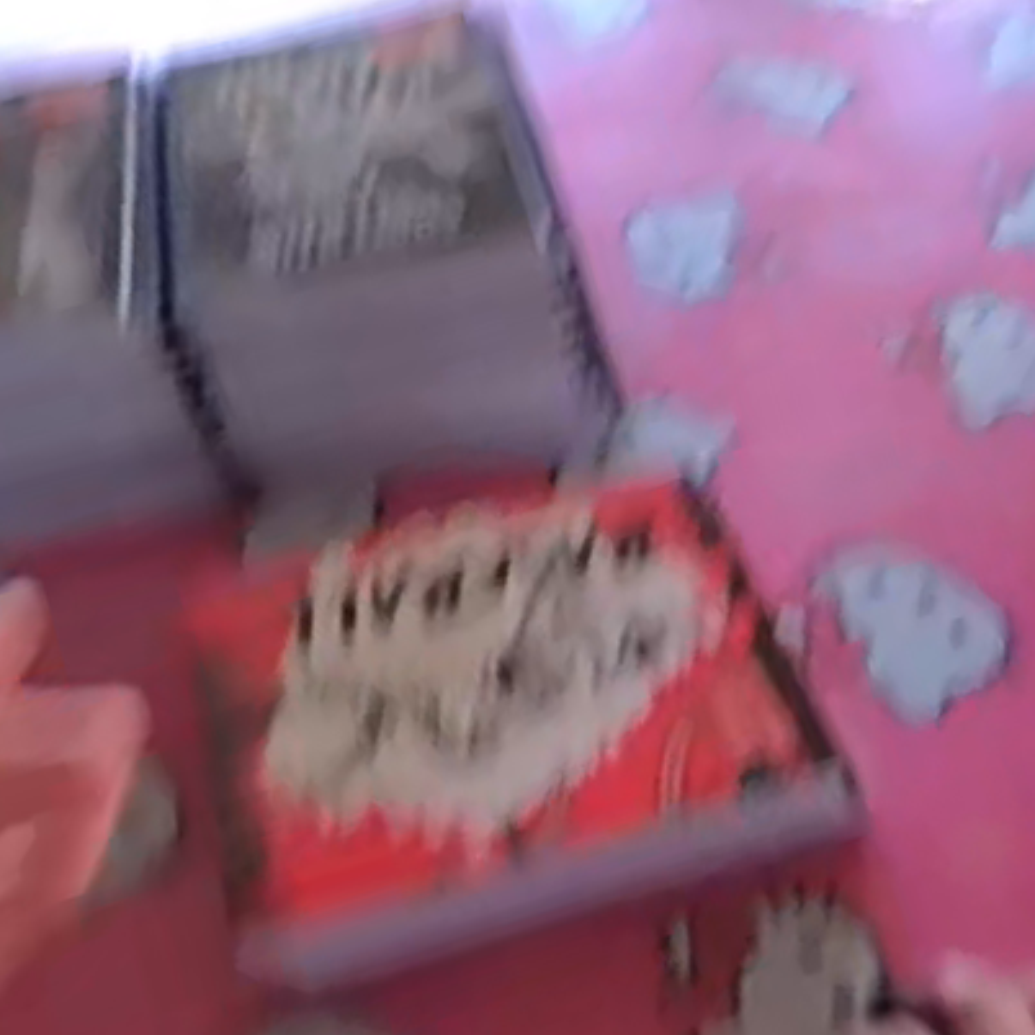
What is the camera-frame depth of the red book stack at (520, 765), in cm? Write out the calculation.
Opposite edges: (223, 839), (801, 675)
Physical span across the line of sight ≈ 21.5 cm
Span in the image = √((801 - 223)² + (839 - 675)²) = 601 px
Focal length ≈ 1610 px
Distance from the camera = focal length · physical span / span in the image = 1610 · 21.5 / 601 = 57.6 cm
